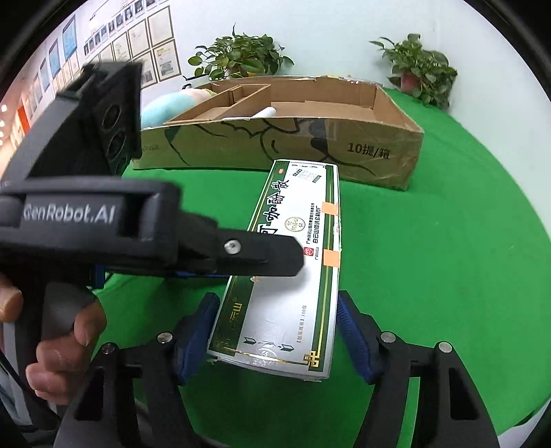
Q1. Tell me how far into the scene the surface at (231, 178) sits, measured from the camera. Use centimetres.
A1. 24.4 centimetres

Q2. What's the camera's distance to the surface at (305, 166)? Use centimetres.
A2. 17.6 centimetres

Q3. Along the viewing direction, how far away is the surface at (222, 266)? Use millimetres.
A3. 81 millimetres

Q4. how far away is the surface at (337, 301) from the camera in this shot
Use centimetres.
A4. 10.5 centimetres

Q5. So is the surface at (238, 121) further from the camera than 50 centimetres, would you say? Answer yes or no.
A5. no

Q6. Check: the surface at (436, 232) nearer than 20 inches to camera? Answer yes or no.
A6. yes

